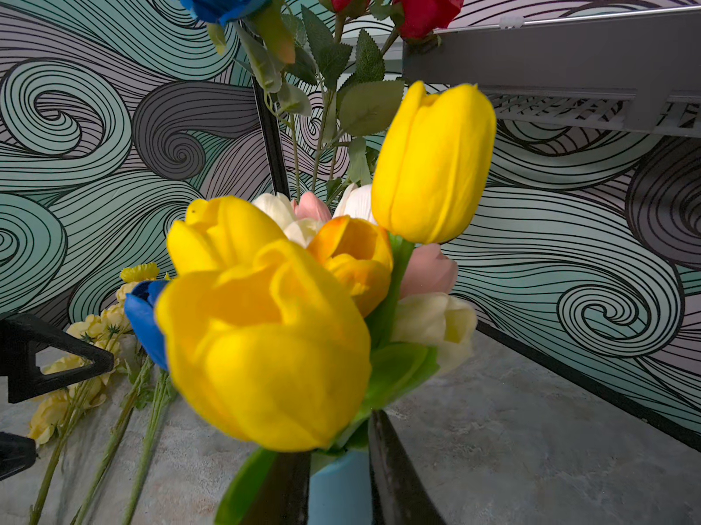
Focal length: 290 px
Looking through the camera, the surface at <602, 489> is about 338 millimetres away.
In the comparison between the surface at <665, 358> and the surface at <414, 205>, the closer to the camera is the surface at <414, 205>.
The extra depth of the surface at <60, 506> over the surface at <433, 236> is 233 millimetres.
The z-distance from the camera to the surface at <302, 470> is 73 millimetres.
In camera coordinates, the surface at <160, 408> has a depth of 404 millimetres.
